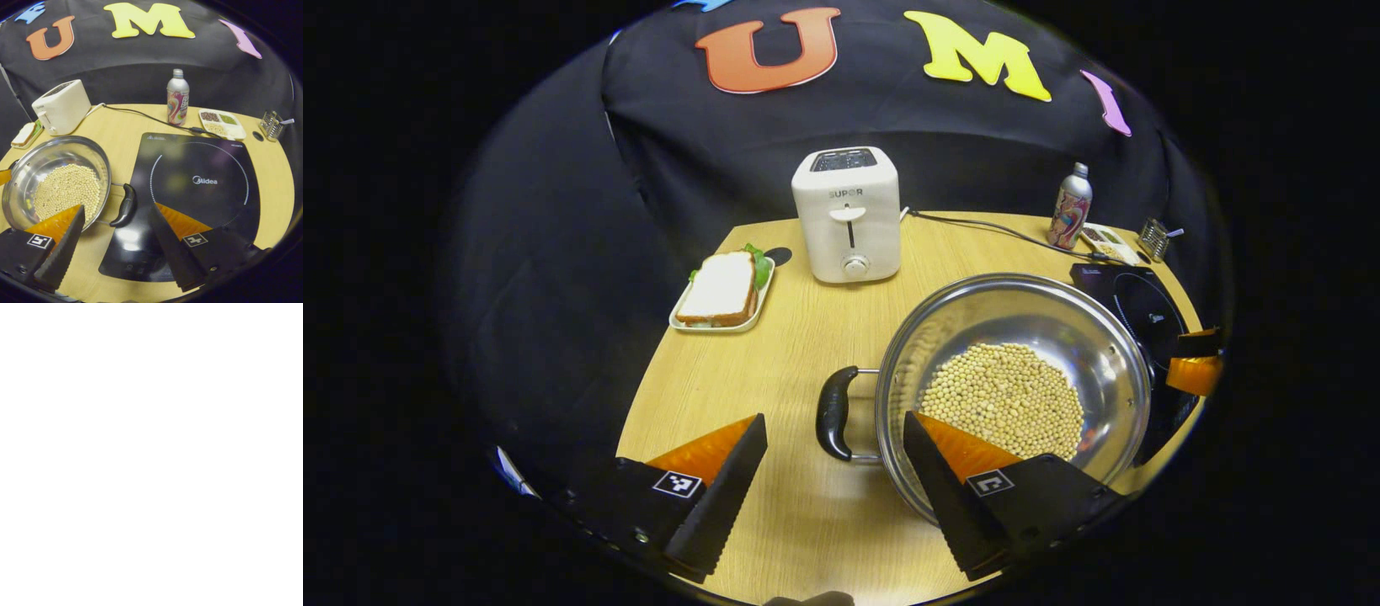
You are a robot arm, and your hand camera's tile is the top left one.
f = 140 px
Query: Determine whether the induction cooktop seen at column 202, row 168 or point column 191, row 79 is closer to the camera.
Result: the induction cooktop seen at column 202, row 168
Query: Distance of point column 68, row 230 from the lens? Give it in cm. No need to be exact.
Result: roughly 7 cm
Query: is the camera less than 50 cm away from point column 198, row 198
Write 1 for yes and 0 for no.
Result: 1
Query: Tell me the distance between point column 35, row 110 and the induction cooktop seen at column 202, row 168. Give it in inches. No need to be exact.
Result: roughly 19 in
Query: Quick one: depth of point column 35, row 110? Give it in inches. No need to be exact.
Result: roughly 11 in
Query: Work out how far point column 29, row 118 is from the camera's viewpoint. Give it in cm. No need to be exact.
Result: roughly 61 cm
